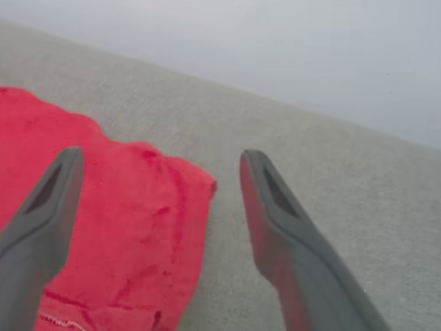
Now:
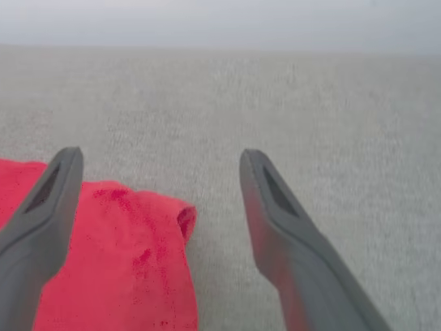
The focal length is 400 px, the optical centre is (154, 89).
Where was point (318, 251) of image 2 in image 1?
on the gripper
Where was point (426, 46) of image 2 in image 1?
out of view
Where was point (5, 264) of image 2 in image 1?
on the gripper
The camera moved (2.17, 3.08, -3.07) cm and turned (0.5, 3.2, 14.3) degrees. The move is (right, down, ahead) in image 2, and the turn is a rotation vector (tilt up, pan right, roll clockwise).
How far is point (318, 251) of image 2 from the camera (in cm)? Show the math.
Same point in image 1: it moves with the camera, so can't triangulate
Depth ≈ 7.3 cm
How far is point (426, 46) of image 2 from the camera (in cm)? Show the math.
Same point in image 1: out of view, so can't triangulate
Depth ≈ 50.2 cm
